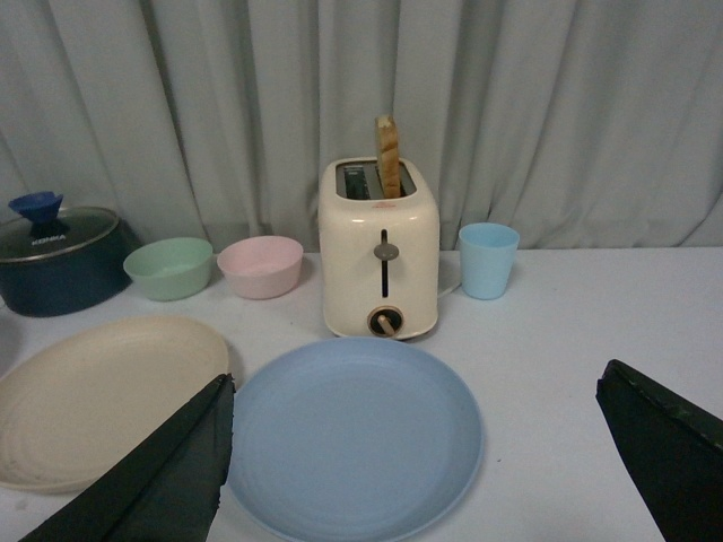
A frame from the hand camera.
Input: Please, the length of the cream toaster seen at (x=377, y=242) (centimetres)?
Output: Measured end to end, the cream toaster seen at (x=377, y=242) is approximately 18.6 cm.
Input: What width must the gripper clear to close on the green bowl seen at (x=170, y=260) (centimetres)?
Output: A grasp on the green bowl seen at (x=170, y=260) requires a jaw opening of about 10.7 cm.
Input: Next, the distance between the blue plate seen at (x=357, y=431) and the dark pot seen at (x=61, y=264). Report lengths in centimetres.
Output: The 3D distance between the blue plate seen at (x=357, y=431) and the dark pot seen at (x=61, y=264) comes to 43.7 cm.
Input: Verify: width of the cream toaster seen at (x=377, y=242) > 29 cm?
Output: No
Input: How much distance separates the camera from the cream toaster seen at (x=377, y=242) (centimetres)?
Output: The camera sees the cream toaster seen at (x=377, y=242) at a depth of 44.9 cm.
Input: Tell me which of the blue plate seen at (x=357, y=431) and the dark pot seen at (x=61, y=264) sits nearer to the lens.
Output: Of the two, the blue plate seen at (x=357, y=431) and the dark pot seen at (x=61, y=264), the one nearest the camera is the blue plate.
